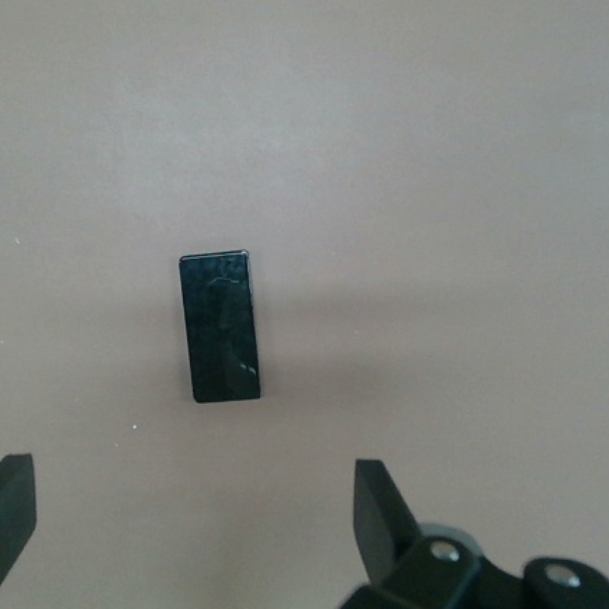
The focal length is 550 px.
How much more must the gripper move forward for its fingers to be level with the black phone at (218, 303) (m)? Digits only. 0.402
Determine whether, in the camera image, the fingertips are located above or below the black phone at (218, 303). below
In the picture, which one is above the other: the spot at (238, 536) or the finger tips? the finger tips
